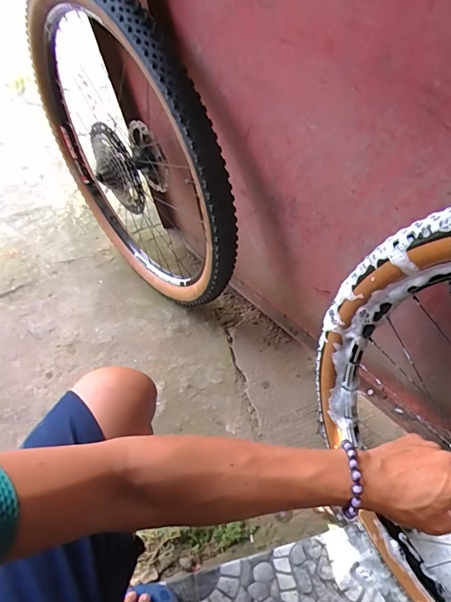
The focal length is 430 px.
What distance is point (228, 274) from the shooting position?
886mm

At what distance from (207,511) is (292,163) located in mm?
487

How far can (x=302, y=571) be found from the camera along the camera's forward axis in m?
0.702

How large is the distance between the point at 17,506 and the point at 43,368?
86.0cm

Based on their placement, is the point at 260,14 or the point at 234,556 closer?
the point at 260,14

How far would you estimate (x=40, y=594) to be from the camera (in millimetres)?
472

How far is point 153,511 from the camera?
358mm

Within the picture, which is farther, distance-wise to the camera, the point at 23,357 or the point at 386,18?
the point at 23,357

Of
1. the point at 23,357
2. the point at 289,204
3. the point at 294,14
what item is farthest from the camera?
the point at 23,357

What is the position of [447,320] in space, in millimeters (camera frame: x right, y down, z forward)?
(315, 28, 579)

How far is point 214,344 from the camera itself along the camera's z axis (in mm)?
1056

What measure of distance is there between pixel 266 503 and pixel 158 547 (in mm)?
516

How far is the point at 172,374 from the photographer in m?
1.026

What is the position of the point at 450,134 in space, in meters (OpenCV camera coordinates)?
(0.228, -0.168, 0.421)

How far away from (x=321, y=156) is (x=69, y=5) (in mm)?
525

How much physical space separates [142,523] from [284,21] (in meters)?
0.551

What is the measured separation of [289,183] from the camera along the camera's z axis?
2.222 ft

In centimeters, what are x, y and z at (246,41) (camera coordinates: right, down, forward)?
(3.0, -33.6, 57.6)

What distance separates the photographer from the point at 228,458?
1.252ft

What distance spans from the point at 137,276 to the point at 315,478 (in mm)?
952

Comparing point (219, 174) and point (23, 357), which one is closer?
point (219, 174)

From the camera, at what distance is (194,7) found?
633 mm

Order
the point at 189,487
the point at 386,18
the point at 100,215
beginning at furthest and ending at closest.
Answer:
1. the point at 100,215
2. the point at 386,18
3. the point at 189,487
